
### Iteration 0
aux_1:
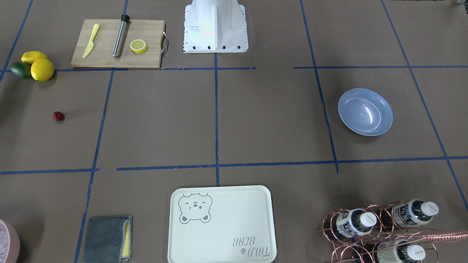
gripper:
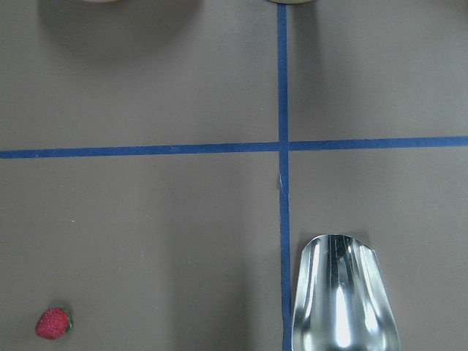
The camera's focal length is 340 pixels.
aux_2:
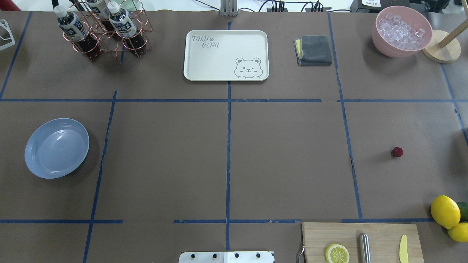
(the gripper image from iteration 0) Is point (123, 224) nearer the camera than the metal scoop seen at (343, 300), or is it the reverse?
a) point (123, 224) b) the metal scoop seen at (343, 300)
b) the metal scoop seen at (343, 300)
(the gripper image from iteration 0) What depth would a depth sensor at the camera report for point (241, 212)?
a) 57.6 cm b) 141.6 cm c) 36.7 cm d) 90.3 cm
c) 36.7 cm

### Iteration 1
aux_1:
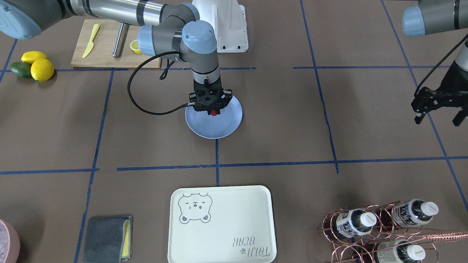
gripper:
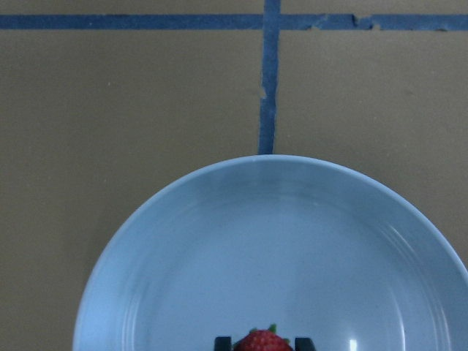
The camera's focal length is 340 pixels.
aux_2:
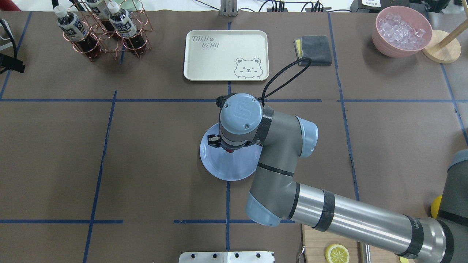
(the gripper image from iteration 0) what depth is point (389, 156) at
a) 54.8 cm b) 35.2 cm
b) 35.2 cm
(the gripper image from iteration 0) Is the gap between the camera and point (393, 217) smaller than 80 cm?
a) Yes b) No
a) Yes
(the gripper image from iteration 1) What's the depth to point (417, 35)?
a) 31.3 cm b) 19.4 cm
b) 19.4 cm
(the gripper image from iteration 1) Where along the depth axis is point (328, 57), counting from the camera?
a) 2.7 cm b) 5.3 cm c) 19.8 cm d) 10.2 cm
c) 19.8 cm
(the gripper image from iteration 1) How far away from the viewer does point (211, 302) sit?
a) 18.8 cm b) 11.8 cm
a) 18.8 cm
